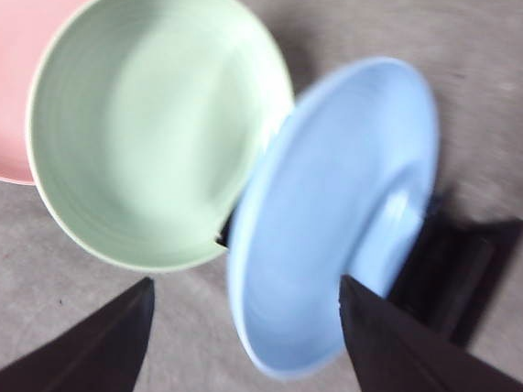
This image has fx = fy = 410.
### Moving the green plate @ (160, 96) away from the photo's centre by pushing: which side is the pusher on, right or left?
right

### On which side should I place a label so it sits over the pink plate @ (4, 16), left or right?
left

